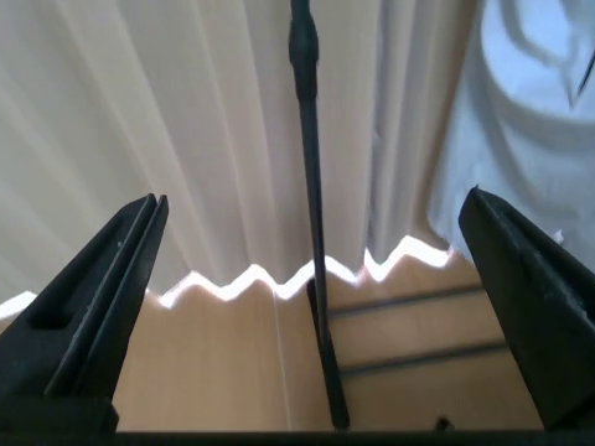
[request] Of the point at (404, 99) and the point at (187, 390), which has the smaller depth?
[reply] the point at (404, 99)
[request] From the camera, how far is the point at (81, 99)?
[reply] roughly 0.626 metres
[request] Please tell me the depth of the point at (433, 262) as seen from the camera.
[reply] roughly 1.166 metres
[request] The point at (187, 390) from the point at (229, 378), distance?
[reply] roughly 0.113 metres
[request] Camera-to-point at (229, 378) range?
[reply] roughly 1.029 metres
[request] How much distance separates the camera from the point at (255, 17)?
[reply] roughly 0.579 metres
